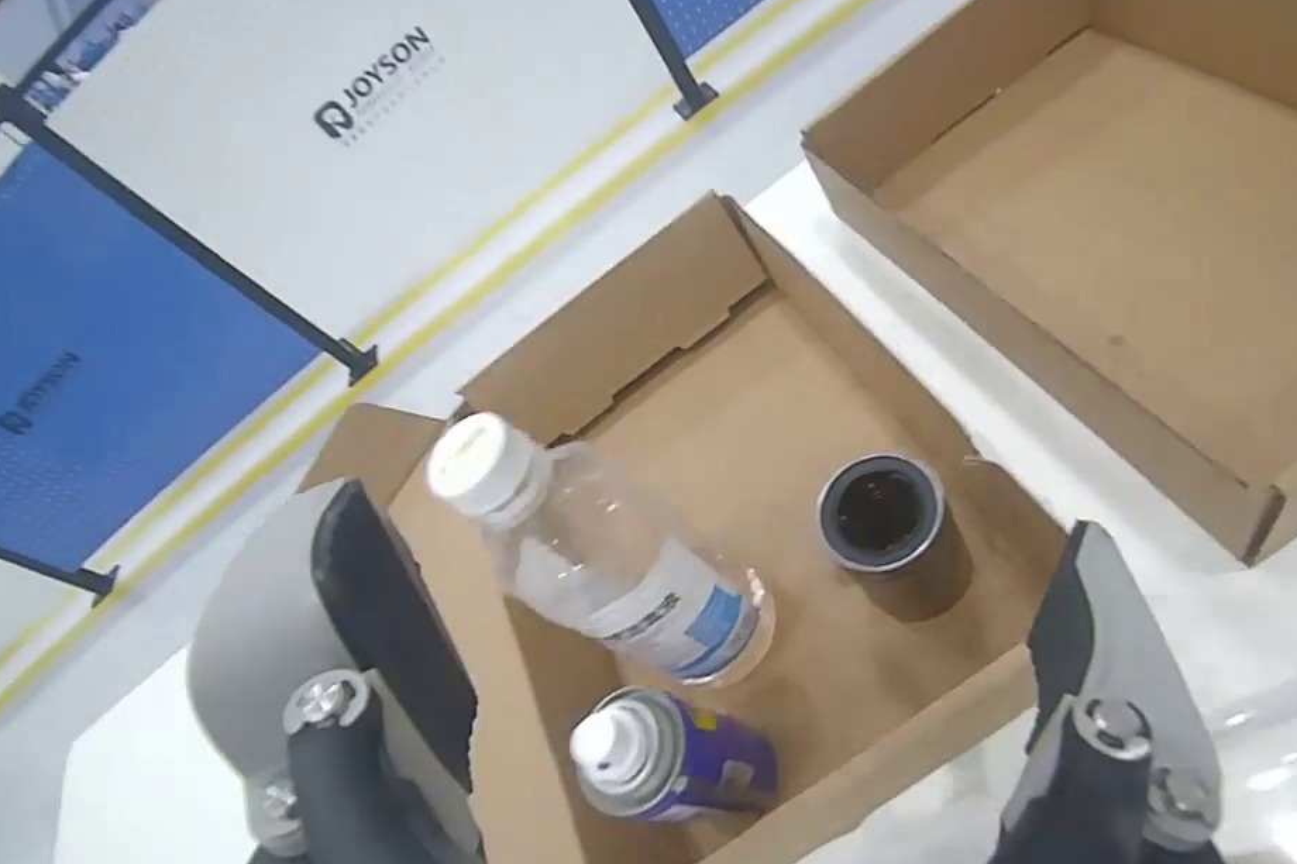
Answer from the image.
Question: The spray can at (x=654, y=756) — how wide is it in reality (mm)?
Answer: Approx. 44 mm.

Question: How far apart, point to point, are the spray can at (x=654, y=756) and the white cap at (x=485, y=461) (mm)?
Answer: Approx. 112 mm.

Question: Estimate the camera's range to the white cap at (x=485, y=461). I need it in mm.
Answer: Approx. 200 mm.

